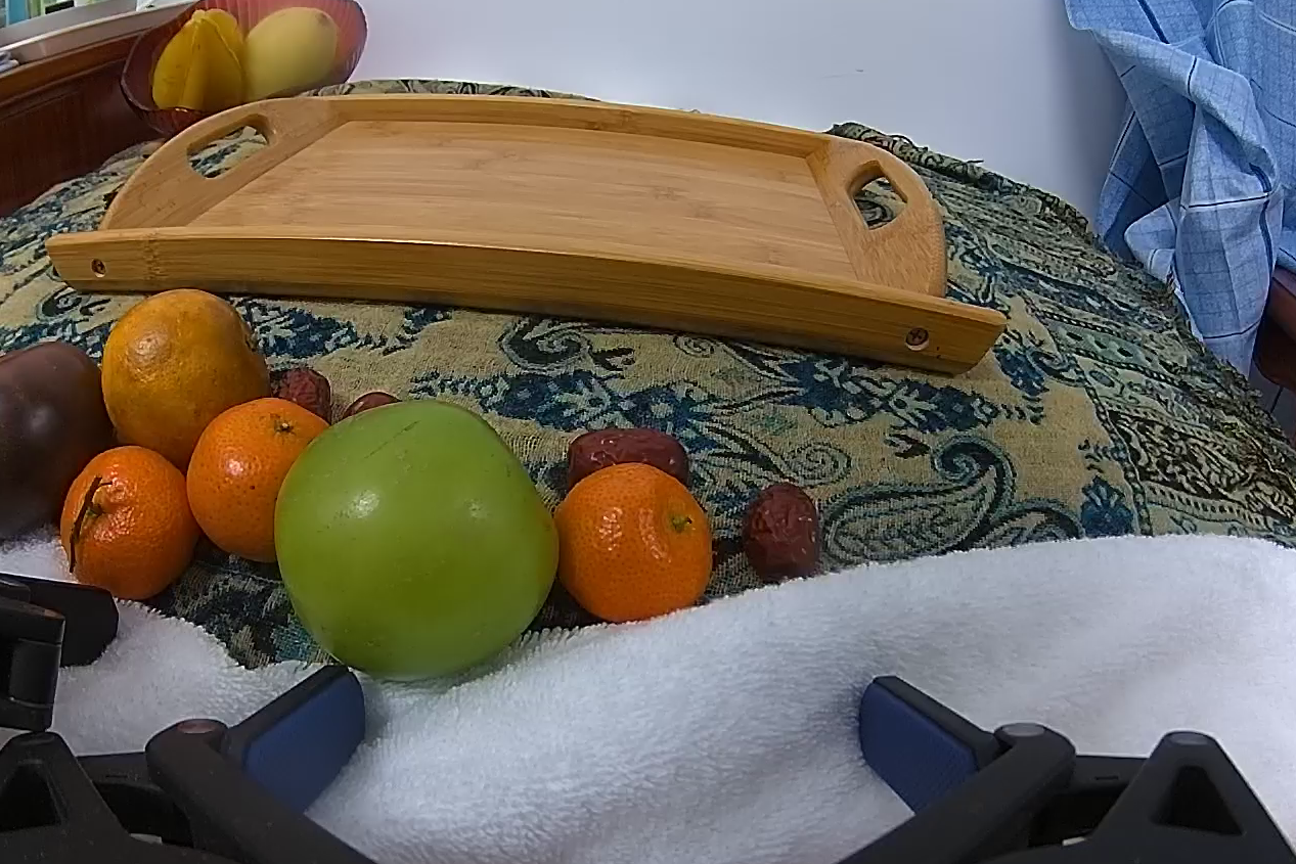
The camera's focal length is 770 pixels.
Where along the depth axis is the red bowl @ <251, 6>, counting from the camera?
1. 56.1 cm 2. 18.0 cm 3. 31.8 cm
1

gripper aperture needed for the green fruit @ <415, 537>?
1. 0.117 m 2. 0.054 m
2

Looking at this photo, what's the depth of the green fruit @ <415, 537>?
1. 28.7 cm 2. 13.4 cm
2

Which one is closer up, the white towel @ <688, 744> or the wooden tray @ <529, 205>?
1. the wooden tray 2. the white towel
2

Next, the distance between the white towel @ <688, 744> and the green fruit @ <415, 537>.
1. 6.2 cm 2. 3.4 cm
1

